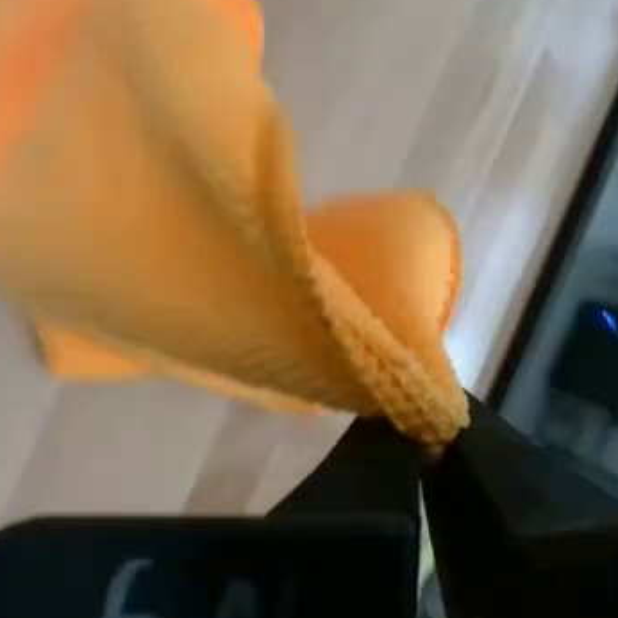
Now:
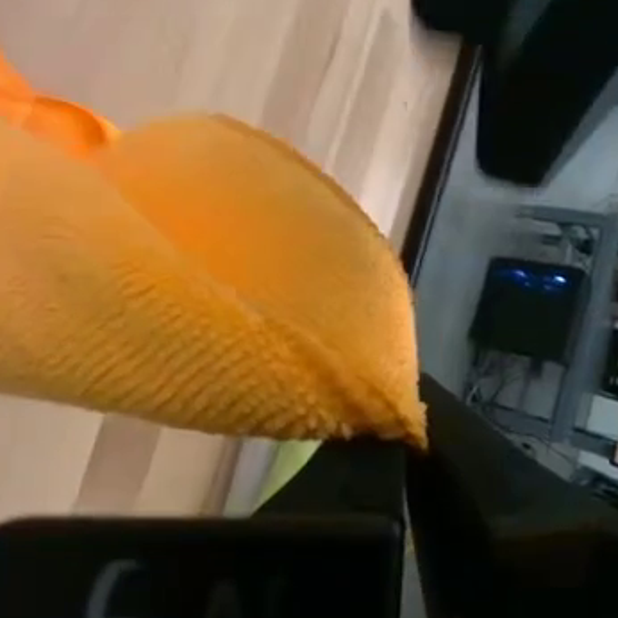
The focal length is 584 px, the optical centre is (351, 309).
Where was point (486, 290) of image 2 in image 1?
[571, 333]
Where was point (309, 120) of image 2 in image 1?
[453, 164]
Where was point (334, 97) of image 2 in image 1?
[482, 140]
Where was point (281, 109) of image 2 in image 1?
[427, 151]
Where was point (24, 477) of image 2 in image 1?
hidden
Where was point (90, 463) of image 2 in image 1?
hidden
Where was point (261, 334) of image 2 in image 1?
moved
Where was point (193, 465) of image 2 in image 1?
hidden
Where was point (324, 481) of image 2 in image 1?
on the gripper
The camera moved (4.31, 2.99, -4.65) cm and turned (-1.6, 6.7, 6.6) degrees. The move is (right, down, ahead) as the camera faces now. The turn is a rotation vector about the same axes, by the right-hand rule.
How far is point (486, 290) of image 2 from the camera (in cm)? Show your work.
In image 1: (571, 333)
Lens distortion: small
Without the rotation = (571, 333) rotated by (1.6, -6.7, -6.6) degrees = (496, 295)
Shift in x = 496 - 486 = 10 px
Pixels from centre = 496 - 351 = 145 px
Depth = (focal length * move right - pixels from centre * move ahead) / shift = (584 * 4.31 - 145 * (-4.65)) / 10 = (2517.04 - (-674.25)) / 10 = 3191.29 / 10 = 319.1 cm
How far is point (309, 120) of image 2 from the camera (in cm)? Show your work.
In image 1: (453, 164)
Lens distortion: small
Without the rotation = (453, 164) rotated by (1.6, -6.7, -6.6) degrees = (366, 142)
Shift in x = 366 - 309 = 57 px
Pixels from centre = 366 - 351 = 15 px
Depth = (focal length * move right - pixels from centre * move ahead) / shift = (584 * 4.31 - 15 * (-4.65)) / 57 = (2517.04 - (-69.75)) / 57 = 2586.79 / 57 = 45.4 cm
